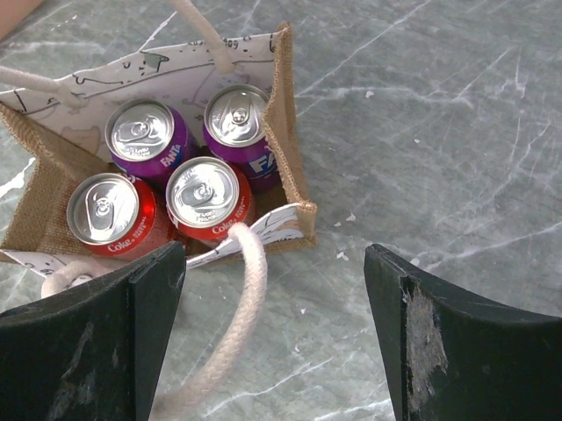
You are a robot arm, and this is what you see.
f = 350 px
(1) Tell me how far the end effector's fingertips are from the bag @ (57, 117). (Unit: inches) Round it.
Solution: 9 in
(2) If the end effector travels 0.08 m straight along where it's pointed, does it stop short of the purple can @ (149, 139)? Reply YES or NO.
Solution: YES
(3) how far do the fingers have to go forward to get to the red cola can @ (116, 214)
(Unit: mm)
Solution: 72 mm
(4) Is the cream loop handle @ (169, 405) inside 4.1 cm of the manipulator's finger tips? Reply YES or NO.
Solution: NO
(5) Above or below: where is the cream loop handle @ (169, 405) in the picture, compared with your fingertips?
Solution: below
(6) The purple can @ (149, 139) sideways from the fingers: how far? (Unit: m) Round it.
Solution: left: 0.10 m
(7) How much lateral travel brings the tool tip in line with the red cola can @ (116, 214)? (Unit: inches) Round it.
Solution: left: 5 in
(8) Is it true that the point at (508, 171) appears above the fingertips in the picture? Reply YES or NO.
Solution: YES
